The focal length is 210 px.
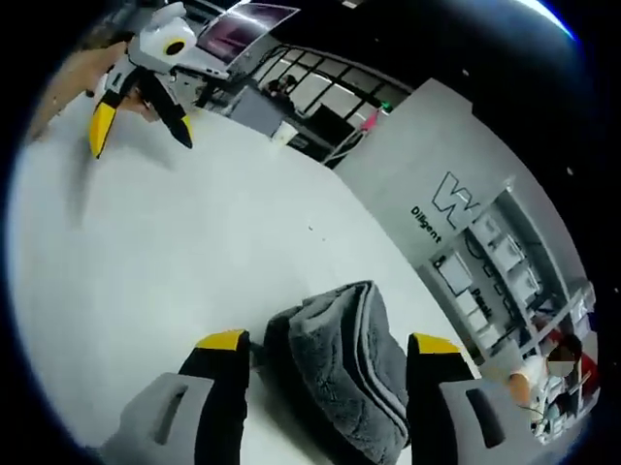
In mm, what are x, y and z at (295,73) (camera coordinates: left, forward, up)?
(616, 3646, 4039)

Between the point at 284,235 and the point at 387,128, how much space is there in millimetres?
2565

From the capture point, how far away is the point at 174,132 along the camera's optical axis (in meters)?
0.195

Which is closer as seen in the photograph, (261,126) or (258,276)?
(258,276)

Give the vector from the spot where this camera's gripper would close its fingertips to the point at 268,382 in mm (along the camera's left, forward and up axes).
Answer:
(57, 17, -67)

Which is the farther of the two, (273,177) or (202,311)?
(273,177)

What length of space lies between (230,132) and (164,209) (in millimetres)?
390

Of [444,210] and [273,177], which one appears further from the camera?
[444,210]

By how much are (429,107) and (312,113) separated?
2.335 m

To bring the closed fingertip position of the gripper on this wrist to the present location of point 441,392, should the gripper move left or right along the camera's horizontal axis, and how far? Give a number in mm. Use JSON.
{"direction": "right", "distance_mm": 33}

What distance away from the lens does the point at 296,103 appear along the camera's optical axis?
3.686 metres

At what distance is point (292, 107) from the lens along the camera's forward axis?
7.040 ft

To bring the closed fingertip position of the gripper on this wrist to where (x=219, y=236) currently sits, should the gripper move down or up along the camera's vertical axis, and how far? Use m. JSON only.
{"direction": "up", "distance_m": 0.061}

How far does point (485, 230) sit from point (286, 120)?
7.194 feet

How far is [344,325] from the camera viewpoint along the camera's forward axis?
0.466ft

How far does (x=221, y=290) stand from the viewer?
0.180 meters

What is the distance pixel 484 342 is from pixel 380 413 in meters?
2.348

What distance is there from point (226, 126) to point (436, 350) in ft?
2.092

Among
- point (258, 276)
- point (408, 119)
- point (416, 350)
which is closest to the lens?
point (416, 350)

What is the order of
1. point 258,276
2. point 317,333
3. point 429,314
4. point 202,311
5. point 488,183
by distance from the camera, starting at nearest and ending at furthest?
point 317,333, point 202,311, point 258,276, point 429,314, point 488,183

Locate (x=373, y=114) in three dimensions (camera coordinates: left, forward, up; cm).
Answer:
(-64.0, 213.3, 157.6)

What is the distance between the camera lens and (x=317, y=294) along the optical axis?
279 mm

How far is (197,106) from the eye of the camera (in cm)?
43.0

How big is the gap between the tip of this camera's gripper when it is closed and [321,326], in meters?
0.011

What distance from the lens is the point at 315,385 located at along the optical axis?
115mm

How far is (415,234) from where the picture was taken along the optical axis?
89.57 inches

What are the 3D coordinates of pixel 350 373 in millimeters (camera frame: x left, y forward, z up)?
(-20, 118, -89)
